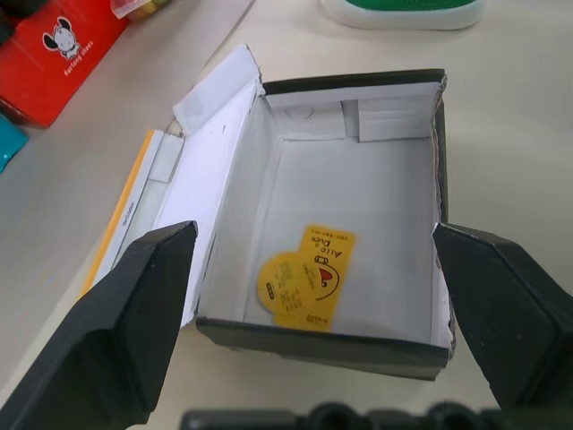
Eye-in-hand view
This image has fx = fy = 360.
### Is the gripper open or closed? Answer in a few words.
It is open

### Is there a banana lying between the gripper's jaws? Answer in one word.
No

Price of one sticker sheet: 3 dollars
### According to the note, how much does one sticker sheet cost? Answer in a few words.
3 dollars

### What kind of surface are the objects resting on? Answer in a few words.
A pale, smooth tabletop

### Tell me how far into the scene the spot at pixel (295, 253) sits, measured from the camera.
250 mm

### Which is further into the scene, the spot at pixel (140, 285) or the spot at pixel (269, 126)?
the spot at pixel (269, 126)

